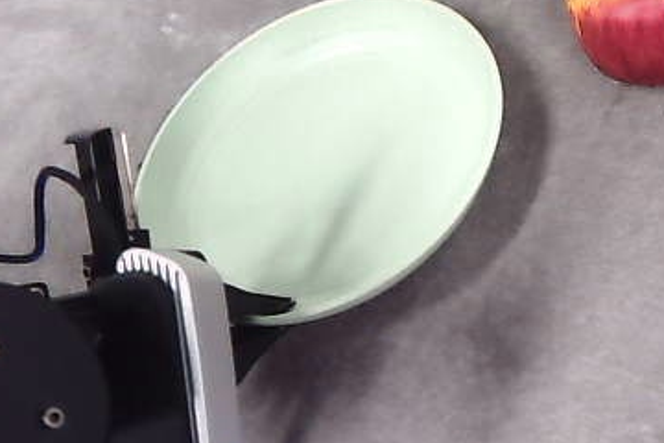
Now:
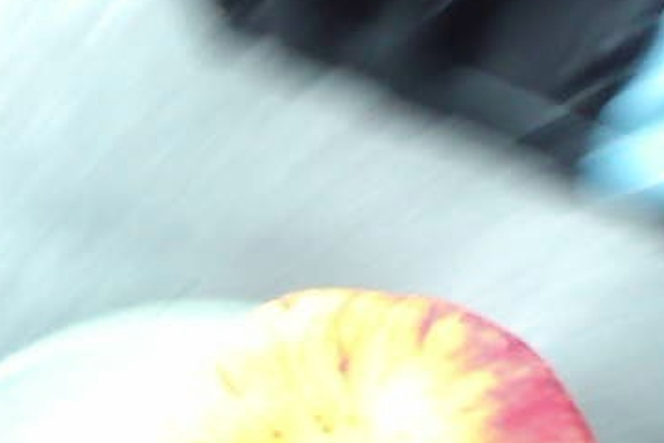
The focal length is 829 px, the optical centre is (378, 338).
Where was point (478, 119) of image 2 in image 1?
out of view
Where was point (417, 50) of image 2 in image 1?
out of view
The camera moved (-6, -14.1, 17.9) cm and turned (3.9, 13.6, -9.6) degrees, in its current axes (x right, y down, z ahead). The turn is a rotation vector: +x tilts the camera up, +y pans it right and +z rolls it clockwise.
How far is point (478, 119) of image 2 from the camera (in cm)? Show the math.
Same point in image 1: out of view, so can't triangulate
Depth by eye: about 29.4 cm
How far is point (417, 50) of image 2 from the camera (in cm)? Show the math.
Same point in image 1: out of view, so can't triangulate
Depth by eye: about 29.7 cm
